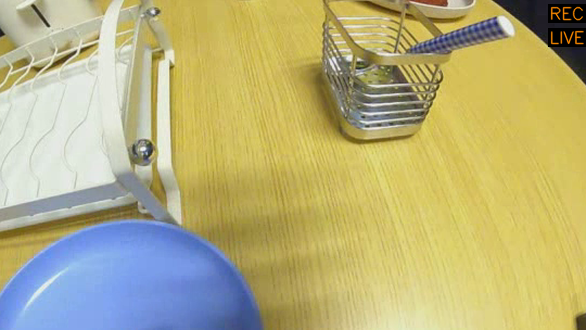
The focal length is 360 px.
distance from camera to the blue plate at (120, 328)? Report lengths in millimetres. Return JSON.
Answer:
{"answer_mm": 190}
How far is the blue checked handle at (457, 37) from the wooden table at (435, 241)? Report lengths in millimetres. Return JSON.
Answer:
{"answer_mm": 159}
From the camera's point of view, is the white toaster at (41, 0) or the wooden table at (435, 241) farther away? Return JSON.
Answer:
{"answer": "white toaster"}
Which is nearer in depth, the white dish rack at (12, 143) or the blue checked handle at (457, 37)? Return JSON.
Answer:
{"answer": "blue checked handle"}
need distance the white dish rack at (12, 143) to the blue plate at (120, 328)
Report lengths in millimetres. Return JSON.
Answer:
{"answer_mm": 277}
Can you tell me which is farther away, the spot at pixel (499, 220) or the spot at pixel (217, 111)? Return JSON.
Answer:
{"answer": "spot at pixel (217, 111)"}
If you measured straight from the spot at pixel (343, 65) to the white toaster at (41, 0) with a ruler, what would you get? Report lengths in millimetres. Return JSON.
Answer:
{"answer_mm": 375}
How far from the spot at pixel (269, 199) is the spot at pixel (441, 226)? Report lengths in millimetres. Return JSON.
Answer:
{"answer_mm": 132}
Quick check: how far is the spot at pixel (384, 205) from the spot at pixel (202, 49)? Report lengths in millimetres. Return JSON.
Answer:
{"answer_mm": 287}
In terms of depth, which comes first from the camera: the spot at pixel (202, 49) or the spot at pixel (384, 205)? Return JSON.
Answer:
{"answer": "spot at pixel (384, 205)"}
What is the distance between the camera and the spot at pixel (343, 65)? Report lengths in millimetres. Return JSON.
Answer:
{"answer_mm": 267}
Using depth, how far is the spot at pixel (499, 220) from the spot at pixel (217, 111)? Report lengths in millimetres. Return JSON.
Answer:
{"answer_mm": 269}
